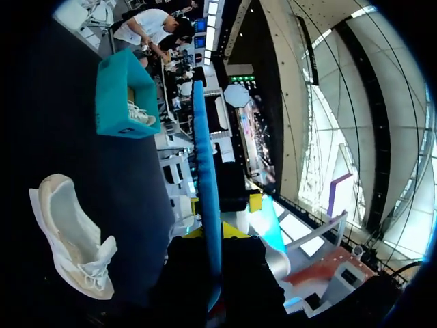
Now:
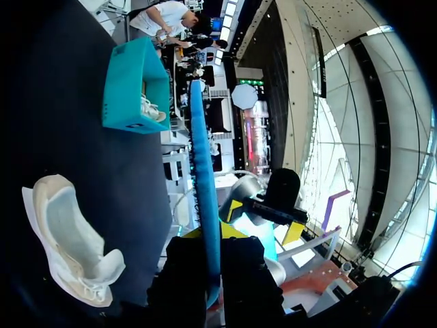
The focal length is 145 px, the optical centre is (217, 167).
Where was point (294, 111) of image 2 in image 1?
[288, 102]
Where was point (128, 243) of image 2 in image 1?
[130, 242]
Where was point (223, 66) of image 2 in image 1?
[213, 66]
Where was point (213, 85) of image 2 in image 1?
[205, 85]
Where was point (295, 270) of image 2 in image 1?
[305, 260]
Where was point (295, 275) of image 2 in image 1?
[307, 264]
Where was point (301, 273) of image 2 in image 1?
[312, 262]
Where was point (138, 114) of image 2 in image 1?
[128, 119]
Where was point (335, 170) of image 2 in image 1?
[336, 156]
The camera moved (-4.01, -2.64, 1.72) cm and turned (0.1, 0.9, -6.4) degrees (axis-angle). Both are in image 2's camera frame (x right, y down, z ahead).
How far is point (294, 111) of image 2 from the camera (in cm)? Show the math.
Same point in image 1: (288, 102)
Lens distortion: too large to triangulate
Depth by eye ≈ 487.1 cm
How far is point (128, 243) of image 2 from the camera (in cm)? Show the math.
Same point in image 1: (130, 242)
Lens distortion: too large to triangulate
Depth by eye ≈ 37.9 cm
